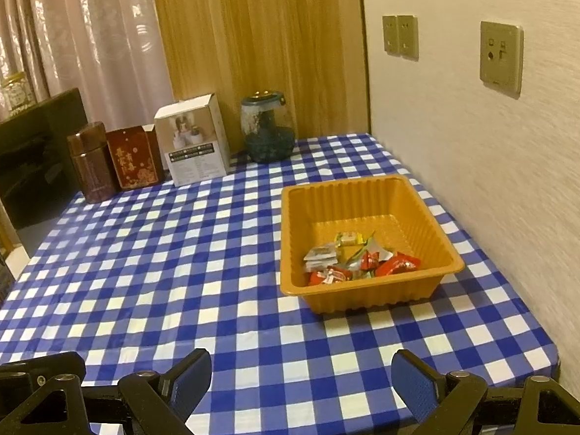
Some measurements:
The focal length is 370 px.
Would a 0.1 m slot accommodate the orange plastic tray widthwise? Return JSON.
Answer:
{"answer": false}
Measure the orange plastic tray at (385,207) to the red snack at (399,261), straight line. I need it in m. Round it. Return JSON.
Answer:
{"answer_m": 0.18}
Depth to the orange plastic tray, please. I need it in m. Round it. Return JSON.
Answer:
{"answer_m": 0.62}
